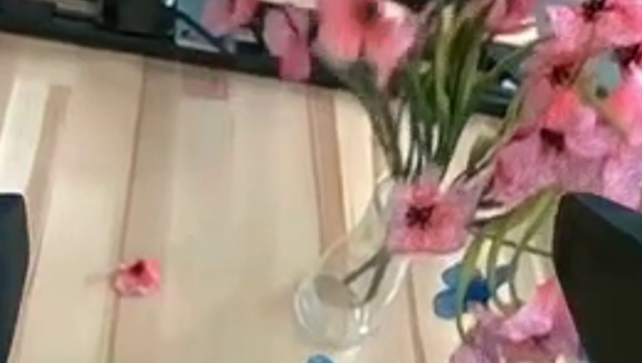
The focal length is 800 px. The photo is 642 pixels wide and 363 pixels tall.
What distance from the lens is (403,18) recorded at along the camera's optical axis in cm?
29.1

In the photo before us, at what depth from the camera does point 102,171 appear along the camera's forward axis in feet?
1.891

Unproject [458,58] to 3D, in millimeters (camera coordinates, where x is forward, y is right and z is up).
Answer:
(300, 50, 46)

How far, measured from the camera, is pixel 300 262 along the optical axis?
59.0 centimetres

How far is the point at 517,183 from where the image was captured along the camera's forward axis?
27.5cm

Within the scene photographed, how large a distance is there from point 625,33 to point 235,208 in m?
0.371

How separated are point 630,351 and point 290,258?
497mm

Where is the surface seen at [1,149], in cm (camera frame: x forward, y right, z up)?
(55.8, -23.0, 2.2)

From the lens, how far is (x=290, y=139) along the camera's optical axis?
2.131ft

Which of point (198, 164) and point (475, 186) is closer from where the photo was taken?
point (475, 186)

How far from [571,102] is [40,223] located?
387mm

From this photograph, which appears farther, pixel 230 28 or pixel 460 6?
pixel 230 28

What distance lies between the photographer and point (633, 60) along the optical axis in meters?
0.274

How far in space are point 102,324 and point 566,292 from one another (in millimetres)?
446

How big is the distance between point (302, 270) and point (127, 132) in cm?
16.7

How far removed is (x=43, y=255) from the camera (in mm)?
527

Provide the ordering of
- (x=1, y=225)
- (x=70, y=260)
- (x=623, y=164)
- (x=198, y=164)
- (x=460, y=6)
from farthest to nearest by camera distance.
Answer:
(x=198, y=164) → (x=70, y=260) → (x=460, y=6) → (x=623, y=164) → (x=1, y=225)

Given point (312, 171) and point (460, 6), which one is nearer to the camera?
point (460, 6)

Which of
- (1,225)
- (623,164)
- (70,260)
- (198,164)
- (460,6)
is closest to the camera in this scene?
(1,225)

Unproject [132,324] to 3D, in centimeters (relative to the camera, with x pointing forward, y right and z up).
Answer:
(52.2, -12.3, -9.2)

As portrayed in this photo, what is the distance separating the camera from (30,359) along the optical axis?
0.488 meters

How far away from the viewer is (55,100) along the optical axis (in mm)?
596

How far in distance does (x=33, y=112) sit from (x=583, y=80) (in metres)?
0.436
